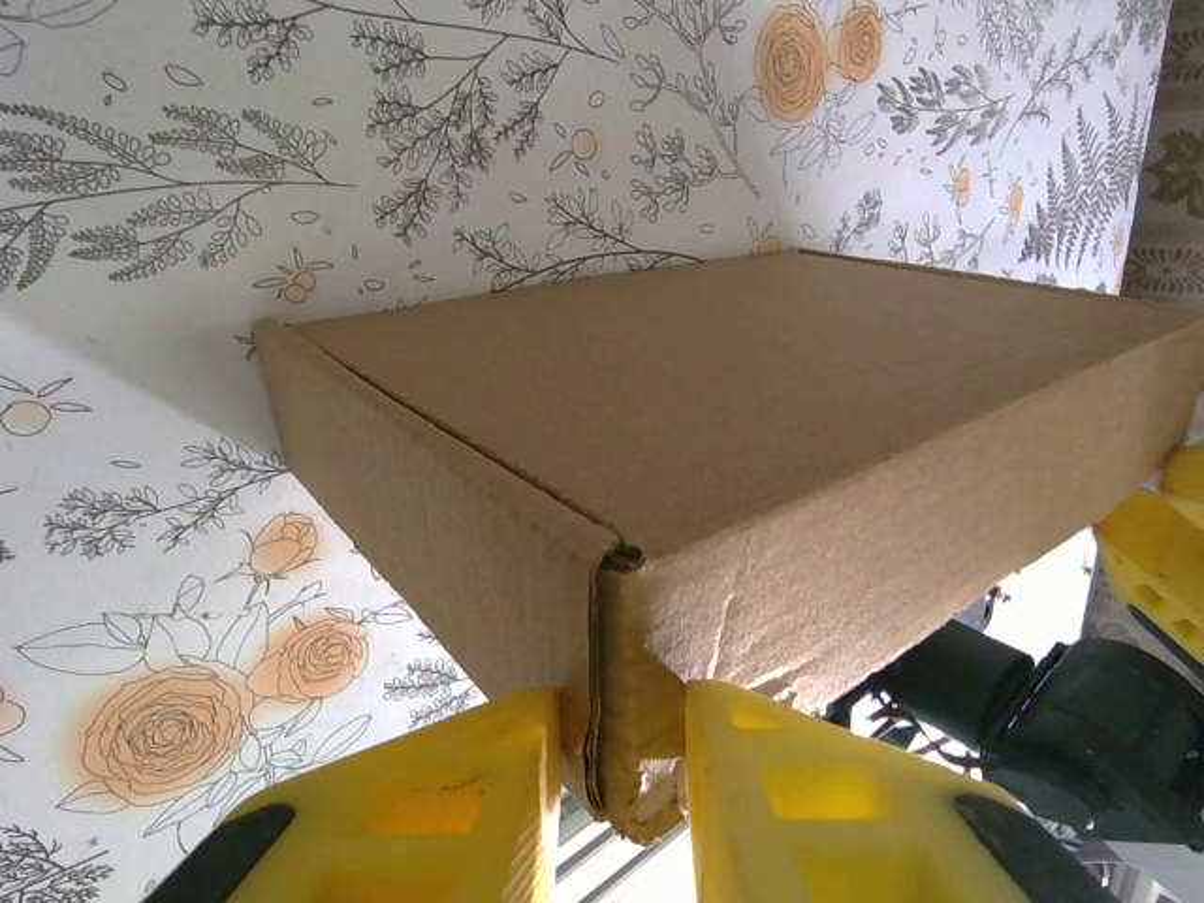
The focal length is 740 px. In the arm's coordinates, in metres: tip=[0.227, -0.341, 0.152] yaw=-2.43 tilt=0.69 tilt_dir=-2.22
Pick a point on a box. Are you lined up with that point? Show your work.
Box: at (753, 414)
Spot straight below the gripper: (622, 720)
Error right in the image ≈ 0.043 m
Error up in the image ≈ 0.029 m
Image right, in the arm's axes = (cos(yaw), sin(yaw)) = (cos(-2.43), sin(-2.43)) = (-0.757, -0.653)
Image up, in the arm's axes = (-sin(yaw), cos(yaw)) = (0.653, -0.757)
Move = error right * image right + error up * image up = 0.043 * (-0.757, -0.653) + 0.029 * (0.653, -0.757) = (-0.014, -0.050) m
Target = tip + move = (0.227, -0.341) + (-0.014, -0.050) = (0.213, -0.391) m
Length of the move = sqrt((-0.014)^2 + (-0.050)^2) = 0.052 m
Lined up (within 0.02 m)? 0.052 >= 0.02, so no
